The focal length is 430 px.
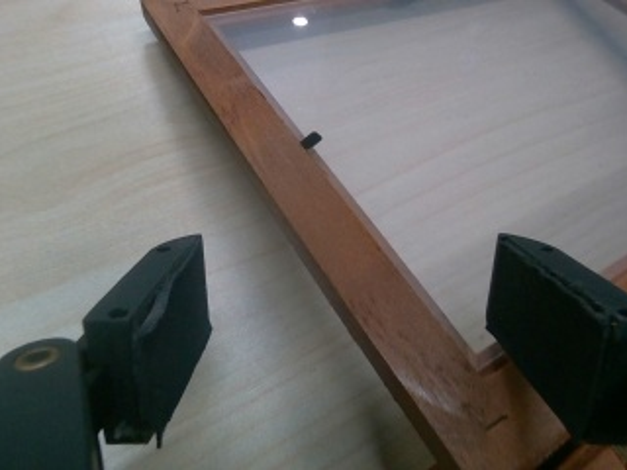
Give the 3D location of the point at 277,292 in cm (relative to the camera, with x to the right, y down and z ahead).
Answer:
(-1.2, 1.9, 14.0)

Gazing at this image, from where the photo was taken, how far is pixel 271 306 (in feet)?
0.452

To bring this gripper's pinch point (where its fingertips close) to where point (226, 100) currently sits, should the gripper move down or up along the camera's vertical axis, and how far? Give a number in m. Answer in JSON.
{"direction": "up", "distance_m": 0.049}

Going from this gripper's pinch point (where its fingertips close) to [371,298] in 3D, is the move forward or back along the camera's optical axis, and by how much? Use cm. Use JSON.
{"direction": "back", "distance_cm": 2.3}

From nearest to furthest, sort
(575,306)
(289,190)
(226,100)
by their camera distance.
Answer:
(575,306)
(289,190)
(226,100)

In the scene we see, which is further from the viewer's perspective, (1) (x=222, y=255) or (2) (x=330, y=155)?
(2) (x=330, y=155)

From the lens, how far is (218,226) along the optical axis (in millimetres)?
146

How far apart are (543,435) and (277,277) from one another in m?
0.087

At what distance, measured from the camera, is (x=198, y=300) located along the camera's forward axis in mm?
90

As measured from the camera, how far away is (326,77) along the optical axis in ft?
0.622

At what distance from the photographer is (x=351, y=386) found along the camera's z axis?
133mm

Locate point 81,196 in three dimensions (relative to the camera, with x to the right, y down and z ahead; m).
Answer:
(-0.077, -0.013, 0.139)

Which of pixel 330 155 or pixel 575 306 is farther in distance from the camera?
pixel 330 155

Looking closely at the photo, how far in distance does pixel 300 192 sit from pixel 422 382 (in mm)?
51

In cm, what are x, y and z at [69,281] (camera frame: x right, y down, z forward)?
(-7.4, 1.4, 12.6)

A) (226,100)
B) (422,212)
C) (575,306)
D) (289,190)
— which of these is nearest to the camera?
(575,306)

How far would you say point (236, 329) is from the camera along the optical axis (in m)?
0.132

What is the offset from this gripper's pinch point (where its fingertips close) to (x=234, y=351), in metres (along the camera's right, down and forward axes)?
(-0.032, 0.028, 0.015)

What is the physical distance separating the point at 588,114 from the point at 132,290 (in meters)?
0.242

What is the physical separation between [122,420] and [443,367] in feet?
0.193

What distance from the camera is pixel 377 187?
0.169m

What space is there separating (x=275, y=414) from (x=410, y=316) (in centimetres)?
5.8

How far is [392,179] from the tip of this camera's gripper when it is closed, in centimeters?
7.1

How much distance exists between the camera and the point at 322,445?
12.3 centimetres

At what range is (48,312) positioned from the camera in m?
0.121

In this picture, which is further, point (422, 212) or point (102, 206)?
point (422, 212)

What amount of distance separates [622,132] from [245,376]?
0.741ft
